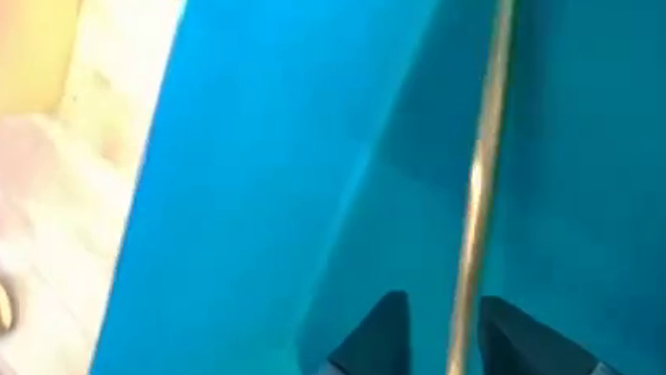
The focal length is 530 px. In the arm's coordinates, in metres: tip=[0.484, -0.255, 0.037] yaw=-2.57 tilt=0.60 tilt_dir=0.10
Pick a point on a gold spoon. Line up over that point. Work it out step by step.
Gold spoon: pixel (476, 190)
Spot straight below the gripper: (508, 287)
Gap right in the picture ≈ -0.005 m
Gap up in the picture ≈ 0.025 m
Picture right, in the arm's axes = (cos(yaw), sin(yaw)) = (cos(-2.57), sin(-2.57)) = (-0.841, -0.541)
Picture up, in the arm's axes = (-sin(yaw), cos(yaw)) = (0.541, -0.841)
Move = gap right × picture right + gap up × picture up = -0.005 × (-0.841, -0.541) + 0.025 × (0.541, -0.841) = (0.018, -0.018) m
Goal = tip + move = (0.484, -0.255) + (0.018, -0.018) = (0.502, -0.273) m
Distance to move = √(0.018² + (-0.018)²) = 0.025 m
Lined up before moving (within 0.02 m)? 0.025 ≥ 0.02, so no
